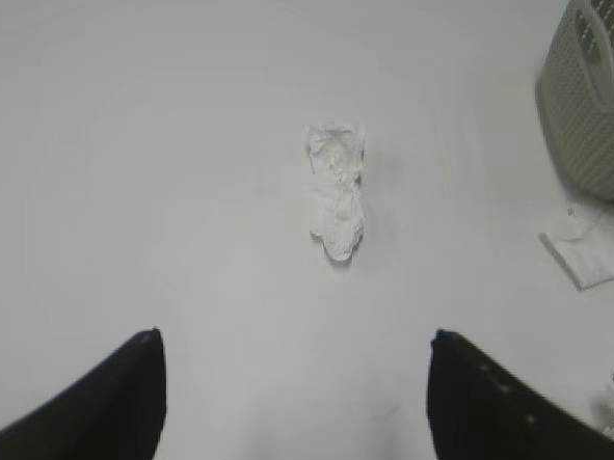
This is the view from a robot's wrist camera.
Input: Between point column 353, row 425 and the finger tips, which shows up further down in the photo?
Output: Point column 353, row 425
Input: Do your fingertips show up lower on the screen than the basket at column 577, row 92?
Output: Yes
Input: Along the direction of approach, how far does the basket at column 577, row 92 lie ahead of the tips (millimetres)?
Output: 257
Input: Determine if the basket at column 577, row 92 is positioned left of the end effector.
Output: No
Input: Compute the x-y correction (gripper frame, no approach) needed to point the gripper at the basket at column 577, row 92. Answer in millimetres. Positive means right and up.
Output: (191, 41)
